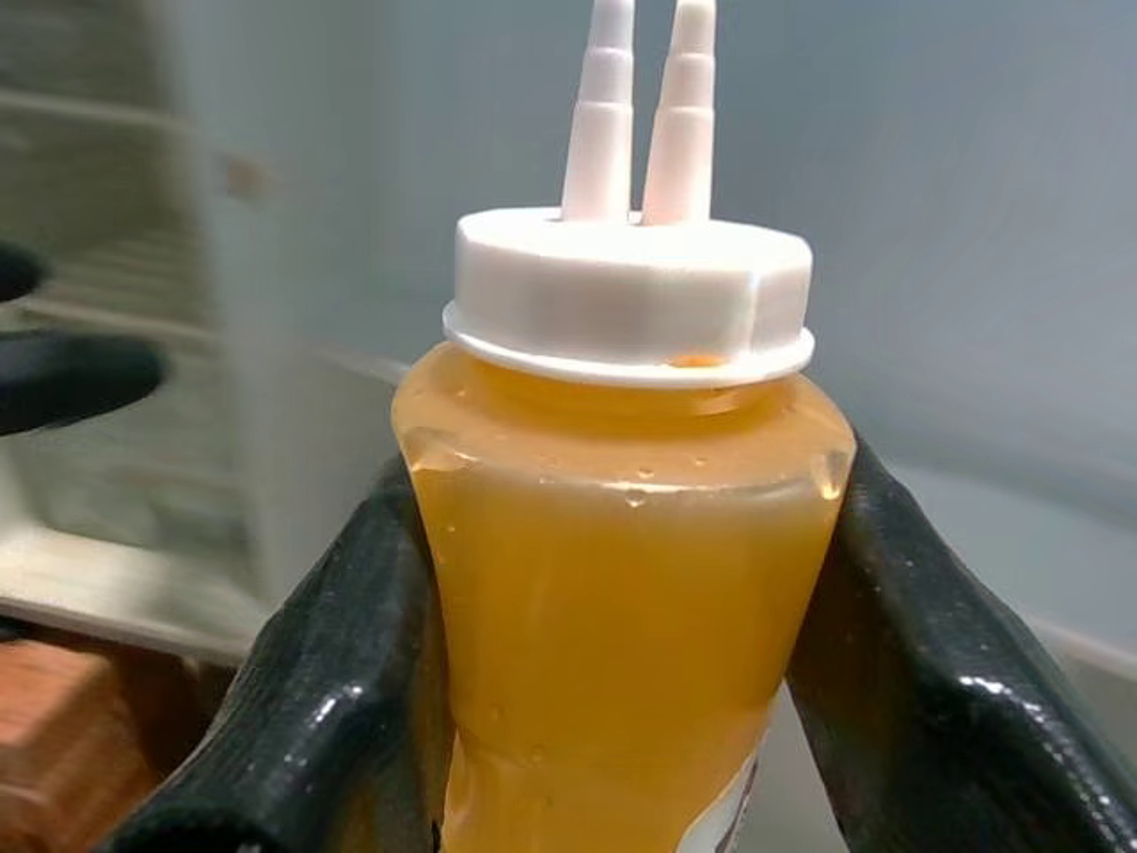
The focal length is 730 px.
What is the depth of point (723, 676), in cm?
6.9
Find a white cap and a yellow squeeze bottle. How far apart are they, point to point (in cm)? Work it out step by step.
White cap: at (668, 297), depth ~ 5.9 cm
Yellow squeeze bottle: at (629, 462), depth ~ 6.0 cm
Difference in the image plane ~ 1.4 cm
Depth difference = 6.0 - 5.9 = 0.1 cm
Total distance = sqrt(difference in the image plane**2 + depth difference**2) = sqrt(1.4**2 + 0.1**2) = 1.4 cm
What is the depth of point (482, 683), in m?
0.071
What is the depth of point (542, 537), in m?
0.060
